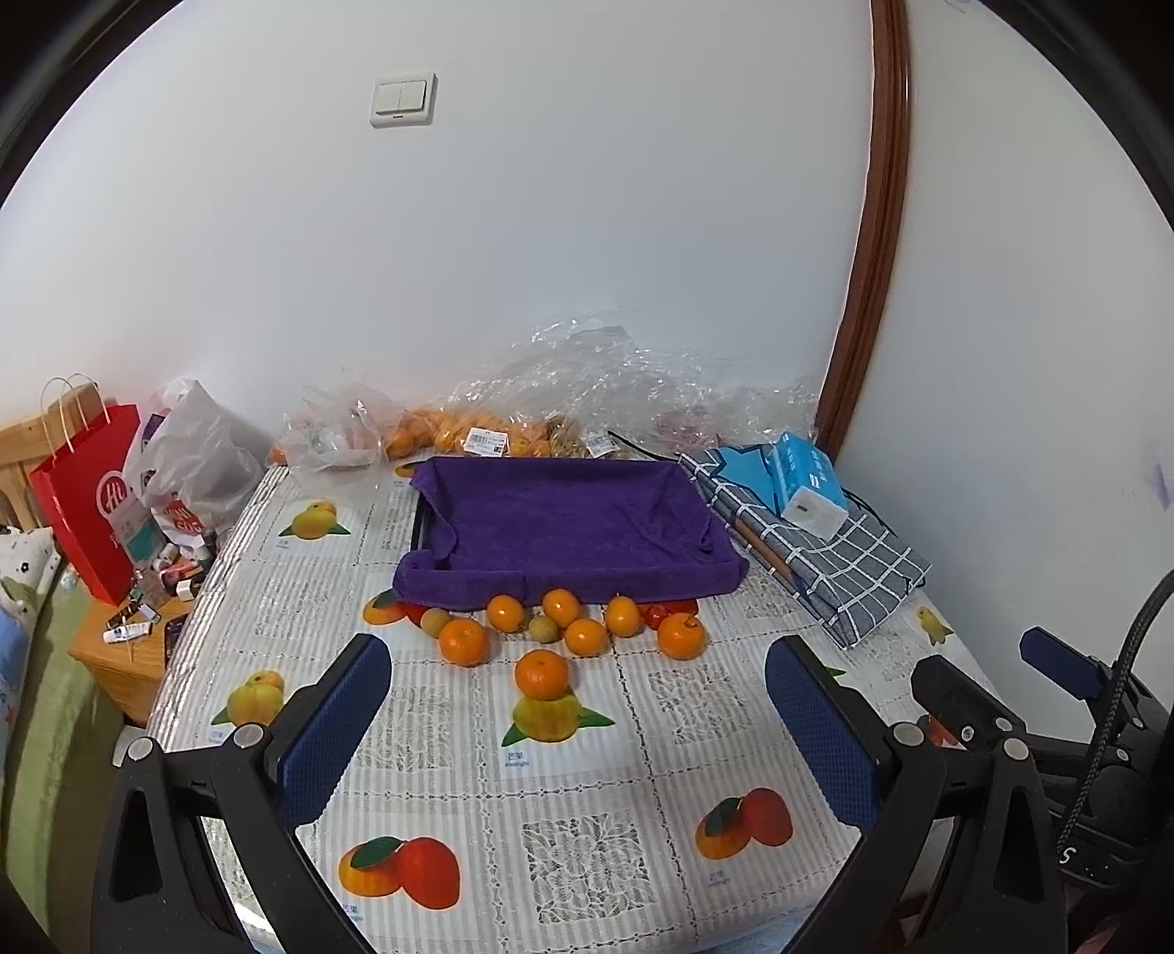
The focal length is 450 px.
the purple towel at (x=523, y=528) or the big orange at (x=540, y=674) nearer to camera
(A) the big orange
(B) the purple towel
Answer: A
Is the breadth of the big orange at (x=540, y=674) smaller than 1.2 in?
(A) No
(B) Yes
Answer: A
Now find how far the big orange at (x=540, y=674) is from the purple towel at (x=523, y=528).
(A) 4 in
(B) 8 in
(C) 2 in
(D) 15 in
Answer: B
